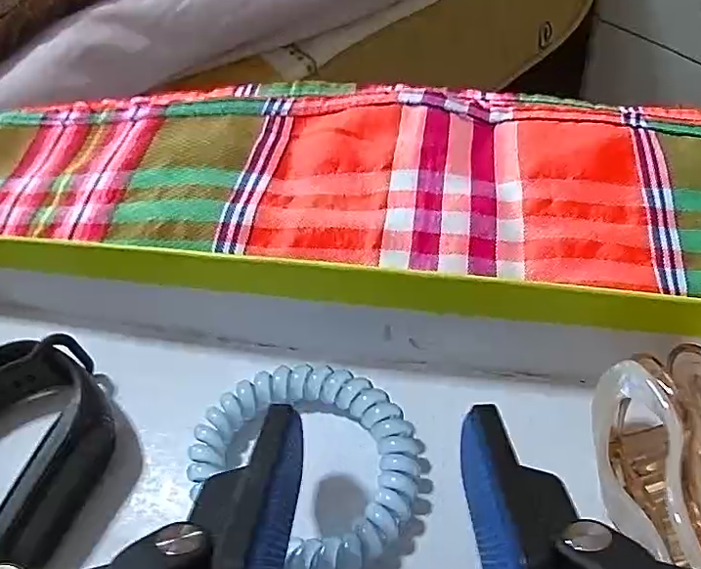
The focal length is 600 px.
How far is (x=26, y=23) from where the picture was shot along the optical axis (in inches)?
14.05

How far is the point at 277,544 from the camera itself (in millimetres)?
90

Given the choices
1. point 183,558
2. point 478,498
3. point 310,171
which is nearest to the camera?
point 183,558

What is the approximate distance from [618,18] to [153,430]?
0.750 meters

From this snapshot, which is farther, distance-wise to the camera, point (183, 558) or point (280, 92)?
point (280, 92)

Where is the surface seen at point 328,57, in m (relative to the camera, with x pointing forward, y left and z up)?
(0.494, 0.021, 0.195)

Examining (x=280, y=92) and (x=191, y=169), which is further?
(x=280, y=92)

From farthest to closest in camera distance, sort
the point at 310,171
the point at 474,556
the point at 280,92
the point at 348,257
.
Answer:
the point at 280,92 → the point at 310,171 → the point at 348,257 → the point at 474,556

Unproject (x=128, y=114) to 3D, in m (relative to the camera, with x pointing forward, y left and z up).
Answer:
(0.231, 0.092, 0.070)

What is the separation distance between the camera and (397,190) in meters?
0.186

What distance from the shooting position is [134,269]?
0.491 ft

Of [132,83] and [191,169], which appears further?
[132,83]

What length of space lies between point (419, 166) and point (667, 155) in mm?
89

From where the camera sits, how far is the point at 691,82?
63.8 centimetres

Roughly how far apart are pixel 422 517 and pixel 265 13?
1.309 feet

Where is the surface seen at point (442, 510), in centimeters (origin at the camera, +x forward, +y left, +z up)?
(12.9, -2.1, -5.2)

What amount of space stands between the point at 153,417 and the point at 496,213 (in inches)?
4.54

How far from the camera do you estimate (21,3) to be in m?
0.361

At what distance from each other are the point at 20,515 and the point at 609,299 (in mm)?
143

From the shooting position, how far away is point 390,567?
0.122 m

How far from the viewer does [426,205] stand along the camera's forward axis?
0.181 m

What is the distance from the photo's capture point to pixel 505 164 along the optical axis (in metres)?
0.190

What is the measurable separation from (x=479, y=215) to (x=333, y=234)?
0.145 ft
